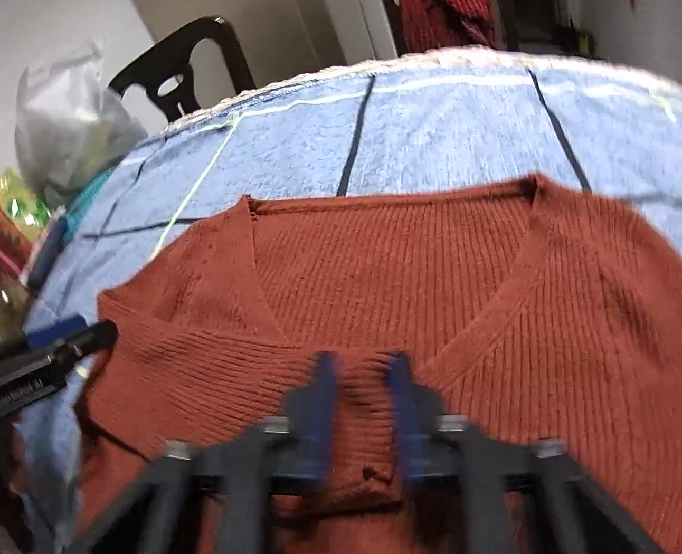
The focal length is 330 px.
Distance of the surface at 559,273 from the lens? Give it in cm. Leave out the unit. 12.4
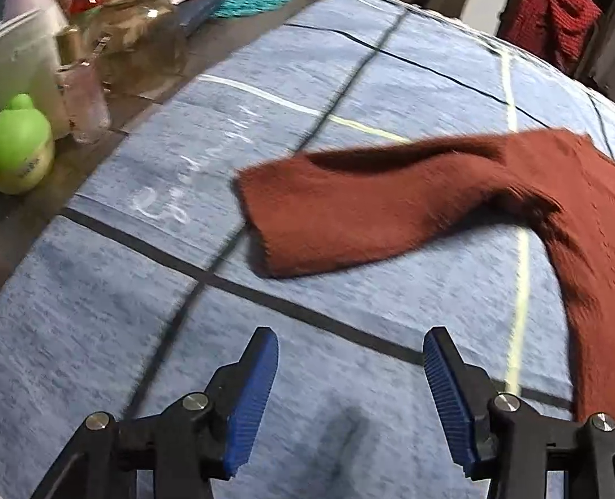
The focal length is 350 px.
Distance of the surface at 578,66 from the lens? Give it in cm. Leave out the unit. 82.3
